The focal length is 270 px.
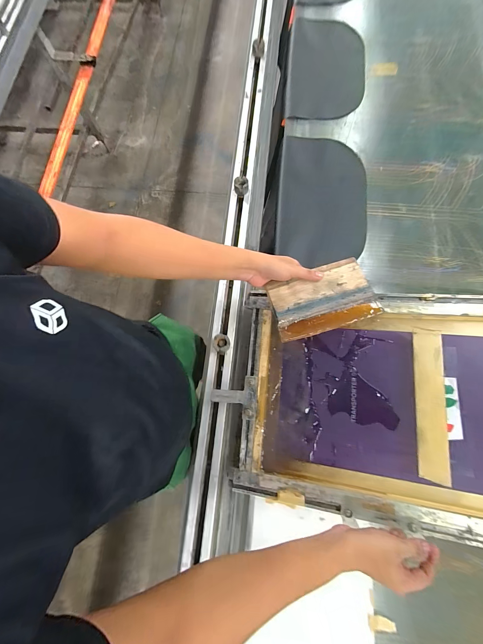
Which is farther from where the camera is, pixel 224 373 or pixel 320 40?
pixel 320 40

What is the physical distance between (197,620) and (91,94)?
8.374 ft

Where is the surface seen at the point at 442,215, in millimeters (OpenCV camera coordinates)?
(500, -264, 665)

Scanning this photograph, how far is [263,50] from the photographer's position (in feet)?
2.552

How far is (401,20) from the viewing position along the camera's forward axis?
92.7cm

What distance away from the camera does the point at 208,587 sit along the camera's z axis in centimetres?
31.3

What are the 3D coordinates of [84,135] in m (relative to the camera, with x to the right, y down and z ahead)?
(-0.944, -1.118, 1.605)

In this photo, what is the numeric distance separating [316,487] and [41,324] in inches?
19.12

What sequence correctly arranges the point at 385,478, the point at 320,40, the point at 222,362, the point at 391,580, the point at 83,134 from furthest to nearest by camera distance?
the point at 83,134 > the point at 320,40 > the point at 222,362 > the point at 385,478 > the point at 391,580

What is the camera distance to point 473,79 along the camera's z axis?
737 millimetres

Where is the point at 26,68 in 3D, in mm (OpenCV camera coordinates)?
(-1395, -1643, 1735)

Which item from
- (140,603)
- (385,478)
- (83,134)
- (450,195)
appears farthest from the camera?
(83,134)

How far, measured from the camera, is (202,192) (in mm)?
1654

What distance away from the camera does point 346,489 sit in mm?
469

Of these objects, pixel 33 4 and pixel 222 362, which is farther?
pixel 33 4

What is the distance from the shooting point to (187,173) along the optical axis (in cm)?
169.9

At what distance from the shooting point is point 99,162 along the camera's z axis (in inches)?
68.25

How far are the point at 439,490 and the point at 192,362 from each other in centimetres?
52.2

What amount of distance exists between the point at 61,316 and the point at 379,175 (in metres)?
0.809

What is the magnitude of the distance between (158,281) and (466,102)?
134.4cm

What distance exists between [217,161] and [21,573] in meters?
1.855

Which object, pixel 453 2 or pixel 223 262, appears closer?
pixel 223 262

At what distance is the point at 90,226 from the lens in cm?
35.1
